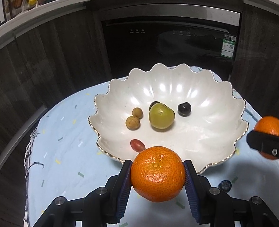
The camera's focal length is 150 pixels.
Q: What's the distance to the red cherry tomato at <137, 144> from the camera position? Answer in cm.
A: 24.4cm
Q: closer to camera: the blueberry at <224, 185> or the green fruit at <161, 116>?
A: the blueberry
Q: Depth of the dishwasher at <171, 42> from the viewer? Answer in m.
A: 0.508m
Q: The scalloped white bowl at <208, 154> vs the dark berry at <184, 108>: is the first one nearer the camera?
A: yes
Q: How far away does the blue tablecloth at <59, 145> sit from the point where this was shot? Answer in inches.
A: 11.4in
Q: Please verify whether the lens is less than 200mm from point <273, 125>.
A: yes
